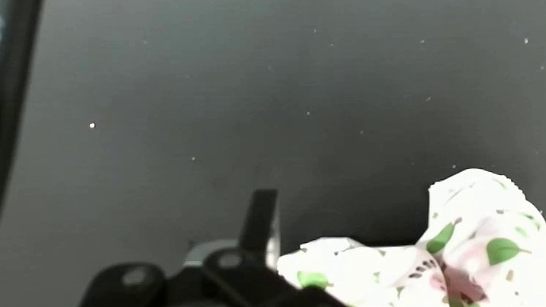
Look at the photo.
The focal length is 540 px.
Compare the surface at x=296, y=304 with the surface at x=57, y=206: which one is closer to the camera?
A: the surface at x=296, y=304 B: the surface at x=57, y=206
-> A
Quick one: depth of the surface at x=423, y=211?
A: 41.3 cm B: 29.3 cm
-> B
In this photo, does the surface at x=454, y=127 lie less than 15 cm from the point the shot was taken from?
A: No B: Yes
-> A
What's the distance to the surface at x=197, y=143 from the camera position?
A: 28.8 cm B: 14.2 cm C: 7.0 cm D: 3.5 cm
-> A
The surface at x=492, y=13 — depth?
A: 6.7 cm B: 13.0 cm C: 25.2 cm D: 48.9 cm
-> C
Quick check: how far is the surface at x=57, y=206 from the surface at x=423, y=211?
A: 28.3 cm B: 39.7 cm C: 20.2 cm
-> C
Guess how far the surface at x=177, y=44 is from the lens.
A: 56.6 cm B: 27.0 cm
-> B
